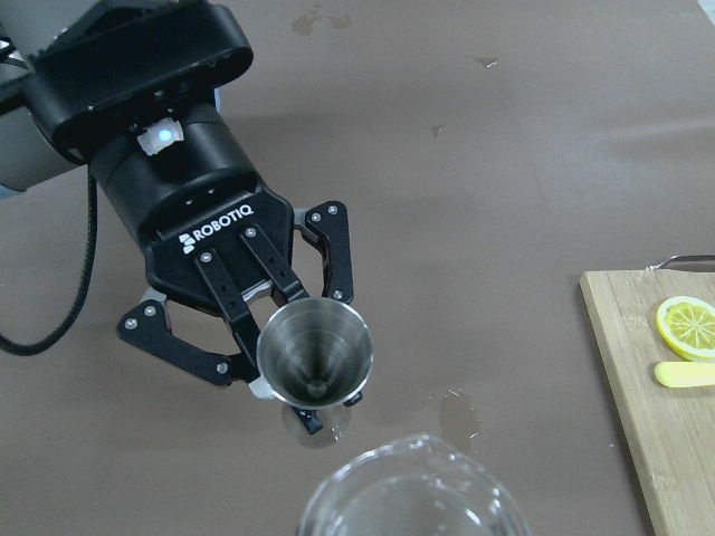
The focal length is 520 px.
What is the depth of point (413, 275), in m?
0.50
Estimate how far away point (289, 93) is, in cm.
65.0
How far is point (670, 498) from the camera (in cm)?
37.3
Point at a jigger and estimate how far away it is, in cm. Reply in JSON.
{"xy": [314, 354], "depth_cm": 25.7}
